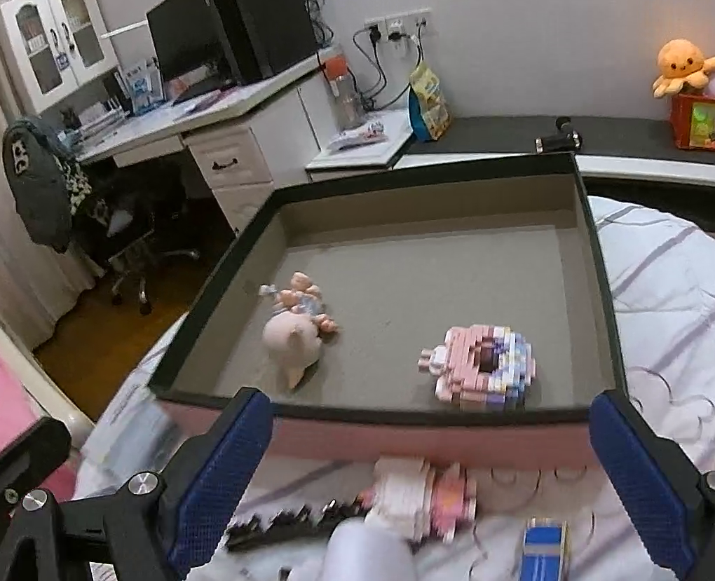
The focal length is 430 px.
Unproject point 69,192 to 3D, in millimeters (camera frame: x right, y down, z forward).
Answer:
(-1239, -392, 1505)

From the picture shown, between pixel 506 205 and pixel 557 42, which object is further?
pixel 557 42

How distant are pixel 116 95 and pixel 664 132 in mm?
2652

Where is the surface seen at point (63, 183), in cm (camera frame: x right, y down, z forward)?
(-125.8, -42.2, 147.2)

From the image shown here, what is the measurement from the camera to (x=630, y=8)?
0.832 meters

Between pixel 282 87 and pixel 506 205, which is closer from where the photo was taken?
pixel 506 205

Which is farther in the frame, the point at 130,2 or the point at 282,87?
the point at 130,2

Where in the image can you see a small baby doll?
(296, 334)

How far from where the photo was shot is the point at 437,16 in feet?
3.748

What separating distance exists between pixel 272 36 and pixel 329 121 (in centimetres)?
35.9

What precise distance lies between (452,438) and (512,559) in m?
0.069

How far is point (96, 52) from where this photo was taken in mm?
1841

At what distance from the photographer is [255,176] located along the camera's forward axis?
4.053ft

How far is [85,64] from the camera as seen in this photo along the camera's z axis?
1.810 metres

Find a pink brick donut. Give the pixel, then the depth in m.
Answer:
[486,362], 0.223 m

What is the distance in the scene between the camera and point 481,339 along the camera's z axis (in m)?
0.234

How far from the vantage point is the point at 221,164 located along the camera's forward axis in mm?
1252

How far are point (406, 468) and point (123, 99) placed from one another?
102.75 inches

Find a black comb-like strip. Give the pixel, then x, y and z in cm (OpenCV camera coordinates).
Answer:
(289, 527), at (-4.1, 12.9, 21.1)

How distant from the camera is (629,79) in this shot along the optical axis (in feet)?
3.203
